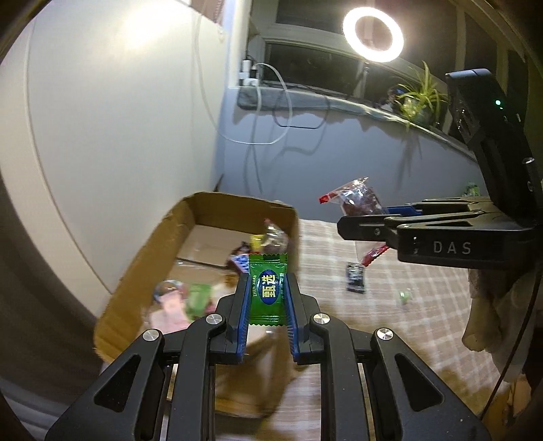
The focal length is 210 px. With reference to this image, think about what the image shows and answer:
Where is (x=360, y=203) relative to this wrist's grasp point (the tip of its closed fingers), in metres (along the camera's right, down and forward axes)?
(0.073, -0.052, 0.021)

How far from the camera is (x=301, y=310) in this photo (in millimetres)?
87

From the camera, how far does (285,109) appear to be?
599 mm

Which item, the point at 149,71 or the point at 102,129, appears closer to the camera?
the point at 102,129

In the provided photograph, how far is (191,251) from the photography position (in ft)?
0.924

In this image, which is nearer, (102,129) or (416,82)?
(102,129)

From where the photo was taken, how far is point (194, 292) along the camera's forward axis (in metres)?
0.195

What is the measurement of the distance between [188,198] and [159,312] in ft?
0.570

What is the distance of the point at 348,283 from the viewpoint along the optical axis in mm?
270

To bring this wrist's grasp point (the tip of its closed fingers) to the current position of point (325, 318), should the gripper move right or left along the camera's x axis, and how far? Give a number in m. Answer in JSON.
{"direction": "right", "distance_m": 0.024}

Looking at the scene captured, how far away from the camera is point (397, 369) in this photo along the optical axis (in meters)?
0.047

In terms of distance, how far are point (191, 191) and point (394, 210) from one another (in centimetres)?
42.9

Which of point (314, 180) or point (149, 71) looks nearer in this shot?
point (149, 71)

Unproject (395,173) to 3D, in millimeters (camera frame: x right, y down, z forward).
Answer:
(512, -207, 705)

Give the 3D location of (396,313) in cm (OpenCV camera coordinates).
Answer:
(18.0, 12.4, 23.2)

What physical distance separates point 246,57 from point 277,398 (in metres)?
0.980

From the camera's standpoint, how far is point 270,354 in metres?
0.186

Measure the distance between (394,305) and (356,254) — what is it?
105mm

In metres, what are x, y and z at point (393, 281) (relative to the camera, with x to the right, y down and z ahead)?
(0.198, 0.088, 0.277)

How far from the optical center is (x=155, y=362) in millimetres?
53

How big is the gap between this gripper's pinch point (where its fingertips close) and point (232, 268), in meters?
0.114

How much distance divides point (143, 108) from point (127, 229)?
6.46 inches

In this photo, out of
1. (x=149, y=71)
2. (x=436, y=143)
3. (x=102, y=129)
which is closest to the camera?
(x=102, y=129)

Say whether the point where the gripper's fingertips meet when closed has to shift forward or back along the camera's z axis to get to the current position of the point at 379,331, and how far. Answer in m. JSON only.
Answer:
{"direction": "back", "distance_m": 0.064}

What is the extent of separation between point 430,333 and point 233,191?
773 millimetres

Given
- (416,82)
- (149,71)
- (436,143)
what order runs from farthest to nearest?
(416,82) → (436,143) → (149,71)

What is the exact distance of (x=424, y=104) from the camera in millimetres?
506
